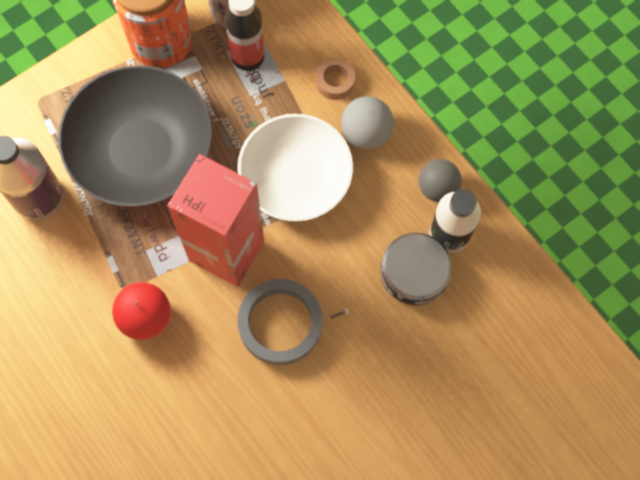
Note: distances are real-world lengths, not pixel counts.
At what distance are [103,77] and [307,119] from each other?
0.26 meters

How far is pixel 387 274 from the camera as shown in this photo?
3.967 feet

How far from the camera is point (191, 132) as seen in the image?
4.208ft

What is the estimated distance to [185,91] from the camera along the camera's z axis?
127.7cm

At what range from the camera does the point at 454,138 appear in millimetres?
2219

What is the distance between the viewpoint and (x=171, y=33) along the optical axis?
1.25m

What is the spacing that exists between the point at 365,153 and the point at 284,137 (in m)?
0.11

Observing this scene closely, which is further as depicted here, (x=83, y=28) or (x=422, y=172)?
(x=83, y=28)

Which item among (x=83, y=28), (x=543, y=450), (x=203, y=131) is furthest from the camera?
(x=83, y=28)

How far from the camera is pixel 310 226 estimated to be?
4.145 ft

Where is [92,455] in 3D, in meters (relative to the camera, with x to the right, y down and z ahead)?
(-0.265, 0.251, 1.174)

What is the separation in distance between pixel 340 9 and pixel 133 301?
4.338 ft

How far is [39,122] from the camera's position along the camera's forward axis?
1.30m

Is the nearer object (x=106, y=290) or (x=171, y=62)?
(x=106, y=290)

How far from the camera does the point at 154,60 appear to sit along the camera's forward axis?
1302mm

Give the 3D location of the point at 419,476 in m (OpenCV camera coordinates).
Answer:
(0.116, 0.275, 1.171)

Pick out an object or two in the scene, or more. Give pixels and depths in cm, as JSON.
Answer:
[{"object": "bottle", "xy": [28, 180], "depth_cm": 115.5}]

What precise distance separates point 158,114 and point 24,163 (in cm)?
21.6
